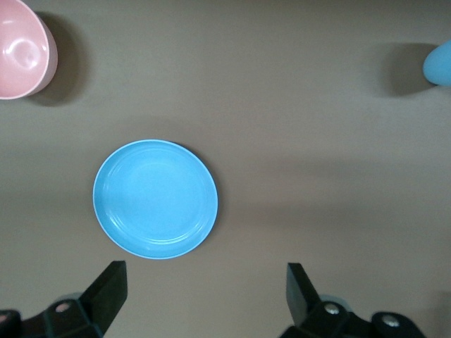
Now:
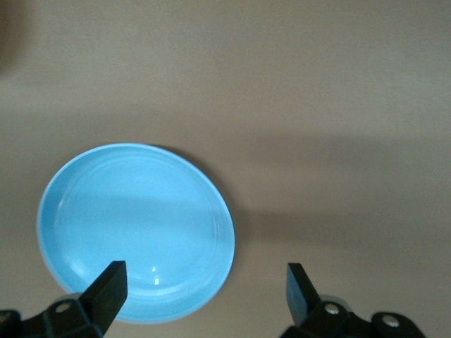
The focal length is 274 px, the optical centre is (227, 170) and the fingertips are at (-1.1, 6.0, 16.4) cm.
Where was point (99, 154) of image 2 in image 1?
[132, 147]
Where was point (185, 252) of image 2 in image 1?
[185, 213]
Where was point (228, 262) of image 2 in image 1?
[213, 218]
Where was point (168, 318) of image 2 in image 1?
[173, 257]
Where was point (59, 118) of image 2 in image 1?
[106, 126]
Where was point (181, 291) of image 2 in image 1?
[182, 238]
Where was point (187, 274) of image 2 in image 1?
[186, 228]
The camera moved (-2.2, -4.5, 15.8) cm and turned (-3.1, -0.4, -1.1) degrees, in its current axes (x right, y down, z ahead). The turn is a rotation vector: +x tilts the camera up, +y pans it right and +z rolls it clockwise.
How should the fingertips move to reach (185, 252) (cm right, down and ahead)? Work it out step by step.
Same point in image 1: (185, 213)
Lens distortion: small
Corrected for the turn = (185, 213) rotated by (3.1, 0.4, 1.1) degrees = (187, 197)
Parallax in y = 197 − 252 = -55 px
Pixels from centre = 197 − 170 = 27 px
Depth = (focal length × move down − pixels from centre × move ahead) ÷ parallax = (274 × (-4.5) − 27 × 15.8) ÷ (-55) = (-1233 − 426.6) ÷ (-55) = -1659.6 ÷ (-55) = 30.2 cm
Right of the camera = (x − centre x) × depth ÷ focal length = (185 − 227) × 30.2 ÷ 274 = -4.6 cm
Down from the camera = (y − centre y) × depth ÷ focal length = (252 − 170) × 30.2 ÷ 274 = 9.0 cm
Offset = (right, down, depth) − fingertips = (-4.6, 9.0, 30.2) − (-1.1, 6.0, 16.4) = (-3.5, 3.0, 13.8) cm
Is that point where the fingertips would close? no
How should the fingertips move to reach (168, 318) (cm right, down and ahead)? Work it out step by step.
Same point in image 1: (173, 257)
Lens distortion: small
Corrected for the turn = (173, 257) rotated by (3.1, 0.4, 1.1) degrees = (174, 240)
Parallax in y = 240 − 318 = -78 px
Pixels from centre = 240 − 170 = 70 px
Depth = (focal length × move down − pixels from centre × move ahead) ÷ parallax = (274 × (-4.5) − 70 × 15.8) ÷ (-78) = (-1233 − 1106) ÷ (-78) = -2339 ÷ (-78) = 30.0 cm
Right of the camera ≈ -6.6 cm
Down from the camera ≈ 16.5 cm
Offset = (right, down, depth) − fingertips = (-6.6, 16.5, 30.0) − (-1.1, 6.0, 16.4) = (-5.5, 10.5, 13.6) cm
Is that point where the fingertips would close? no
